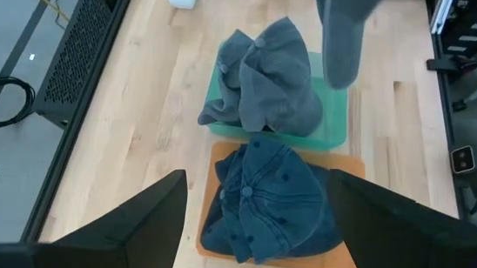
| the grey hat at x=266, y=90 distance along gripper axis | 0.346 meters |
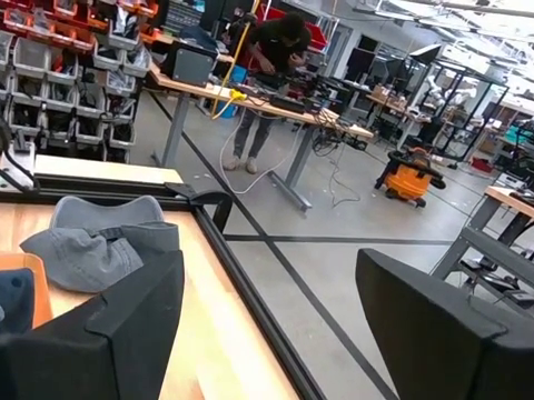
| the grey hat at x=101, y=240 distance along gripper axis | 0.347 meters |
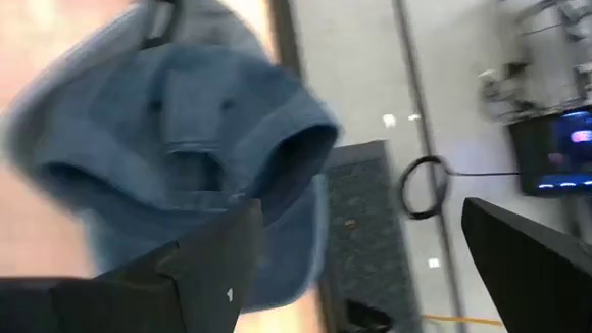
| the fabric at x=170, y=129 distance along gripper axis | 0.138 meters |
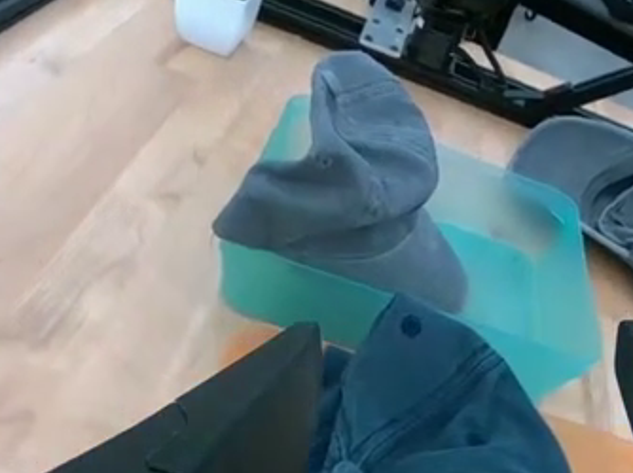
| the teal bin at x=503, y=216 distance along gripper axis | 0.422 meters |
